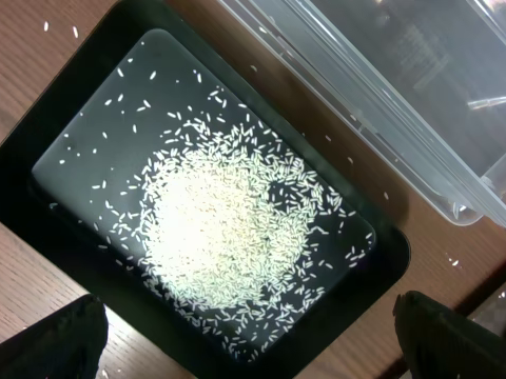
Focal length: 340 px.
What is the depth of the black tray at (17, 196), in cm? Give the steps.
Real span ≈ 27.8 cm
Edges: (50, 86), (343, 330)
Apparent span = √((343 - 50)² + (330 - 86)²) = 381 px
Depth = focal length · real span / apparent span = 340 · 27.8 / 381 = 24.8 cm
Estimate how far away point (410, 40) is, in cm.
25.6
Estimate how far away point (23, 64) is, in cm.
25.8
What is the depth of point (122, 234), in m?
0.280
